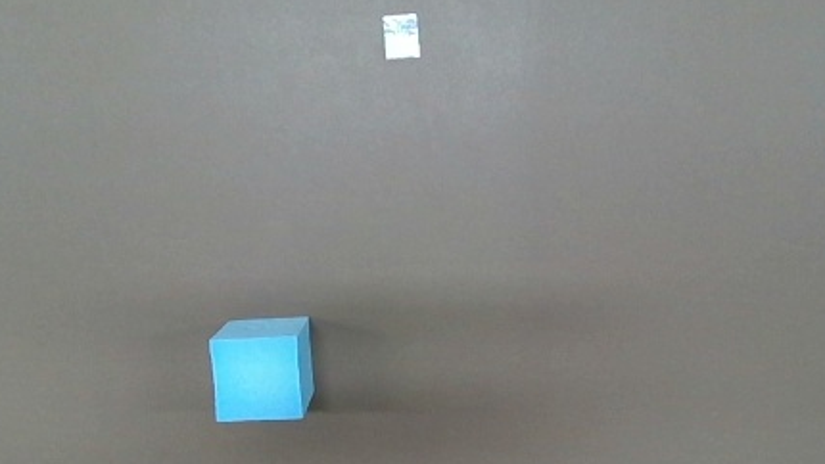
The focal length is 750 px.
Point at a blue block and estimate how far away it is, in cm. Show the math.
Position in the image: (259, 355)
Opposite edges: (258, 318), (265, 420)
Span in pixels = √((265 - 258)² + (420 - 318)²) = 102 px
True span ≈ 7.4 cm
Distance = focal length · true span / span in pixels = 750 · 7.4 / 102 = 54.4 cm
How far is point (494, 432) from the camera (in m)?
0.58
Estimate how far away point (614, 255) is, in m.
0.56
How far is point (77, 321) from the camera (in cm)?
56.9
